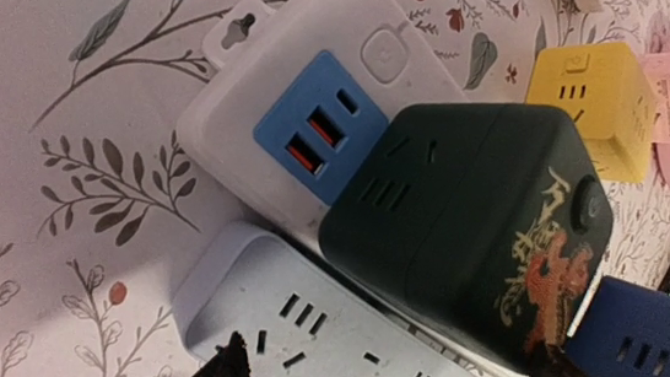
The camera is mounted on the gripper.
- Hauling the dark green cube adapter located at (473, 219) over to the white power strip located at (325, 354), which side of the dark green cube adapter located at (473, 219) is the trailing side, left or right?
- right
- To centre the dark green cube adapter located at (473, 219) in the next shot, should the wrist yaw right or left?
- right
